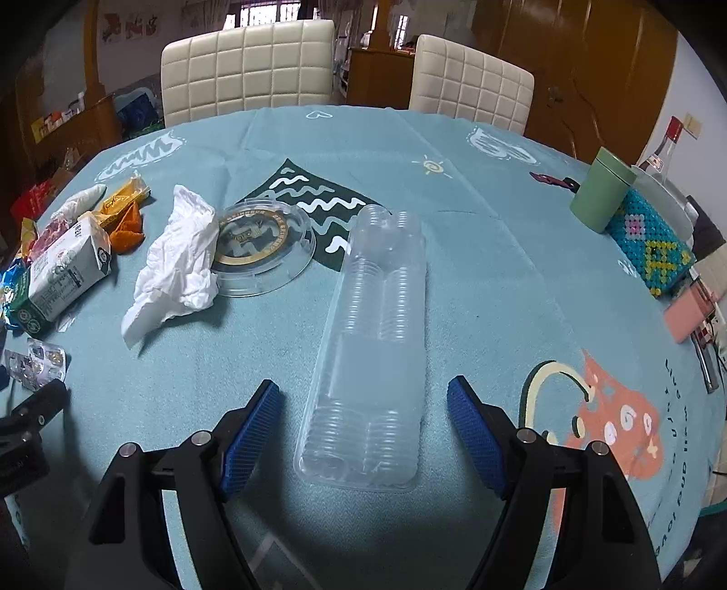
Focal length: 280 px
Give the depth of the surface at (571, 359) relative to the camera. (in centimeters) about 15.4 cm
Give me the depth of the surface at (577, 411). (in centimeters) about 13.1 cm
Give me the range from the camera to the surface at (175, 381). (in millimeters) about 117 mm
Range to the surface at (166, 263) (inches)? about 5.1 in
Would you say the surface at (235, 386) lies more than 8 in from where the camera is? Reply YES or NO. NO
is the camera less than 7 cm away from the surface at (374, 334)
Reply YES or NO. NO
